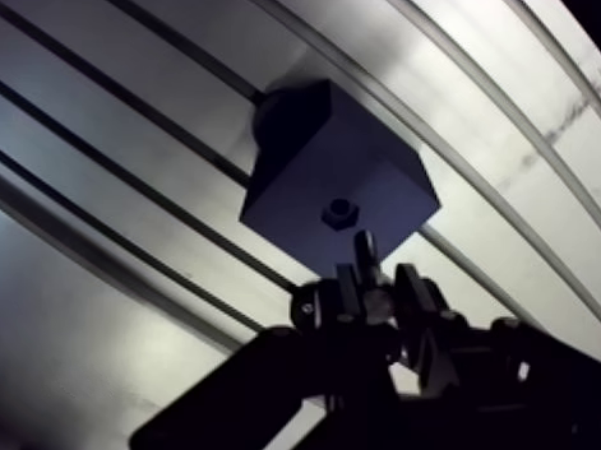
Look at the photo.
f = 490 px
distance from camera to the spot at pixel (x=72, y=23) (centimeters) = 26
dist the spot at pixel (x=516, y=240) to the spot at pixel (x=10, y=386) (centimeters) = 51
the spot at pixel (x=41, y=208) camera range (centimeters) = 34
